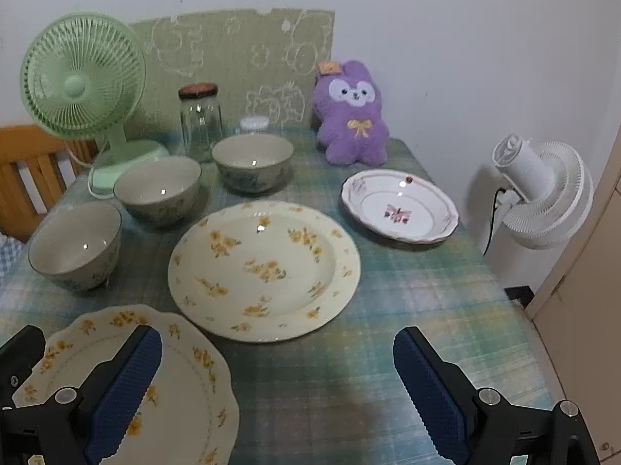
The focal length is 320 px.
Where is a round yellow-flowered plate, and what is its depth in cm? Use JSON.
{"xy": [257, 272], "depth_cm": 35.8}
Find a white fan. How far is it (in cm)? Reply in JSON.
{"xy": [547, 207], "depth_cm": 51.6}
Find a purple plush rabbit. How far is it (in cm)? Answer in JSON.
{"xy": [346, 100], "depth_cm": 52.4}
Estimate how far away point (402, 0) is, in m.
0.467
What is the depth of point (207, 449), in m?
0.199
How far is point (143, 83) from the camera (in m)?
0.414
